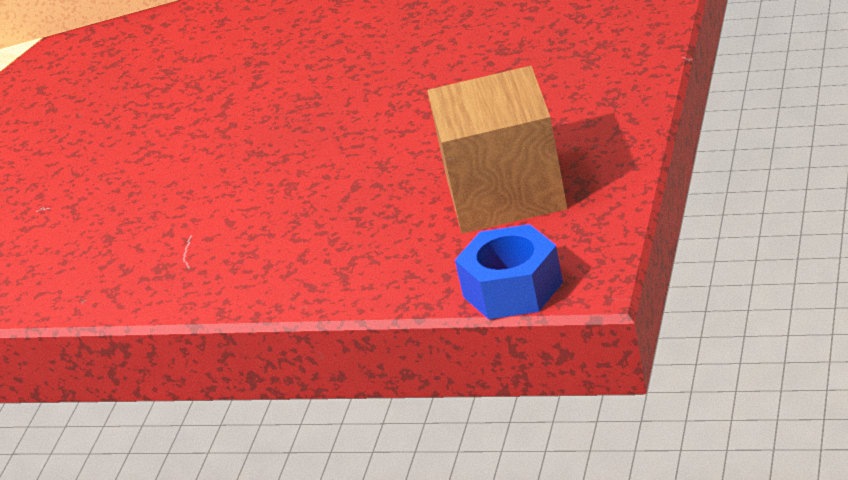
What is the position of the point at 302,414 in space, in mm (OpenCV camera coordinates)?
(-108, 155, 1873)

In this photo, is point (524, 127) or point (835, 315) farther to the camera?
point (835, 315)

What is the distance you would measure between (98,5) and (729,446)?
3.353 feet

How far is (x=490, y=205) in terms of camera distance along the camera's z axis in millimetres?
641

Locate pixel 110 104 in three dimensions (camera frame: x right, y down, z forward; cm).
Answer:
(-11.3, -4.9, 75.9)

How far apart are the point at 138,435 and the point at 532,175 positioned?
1.304 meters

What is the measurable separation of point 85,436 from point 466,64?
4.072 ft

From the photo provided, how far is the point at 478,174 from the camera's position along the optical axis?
634 millimetres

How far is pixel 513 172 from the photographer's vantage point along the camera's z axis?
0.636 meters

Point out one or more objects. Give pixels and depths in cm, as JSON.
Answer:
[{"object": "nut", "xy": [509, 271], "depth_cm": 59.9}]

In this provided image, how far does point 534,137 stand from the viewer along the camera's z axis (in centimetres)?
63.0

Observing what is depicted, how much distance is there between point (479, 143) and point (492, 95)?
0.87 inches

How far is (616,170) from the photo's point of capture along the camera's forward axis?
0.658 metres

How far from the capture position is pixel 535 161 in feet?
2.082

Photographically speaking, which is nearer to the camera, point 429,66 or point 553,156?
point 553,156

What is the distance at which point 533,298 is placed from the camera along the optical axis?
601mm

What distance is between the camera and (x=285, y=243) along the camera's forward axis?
0.660 m

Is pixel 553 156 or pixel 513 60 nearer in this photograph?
pixel 553 156
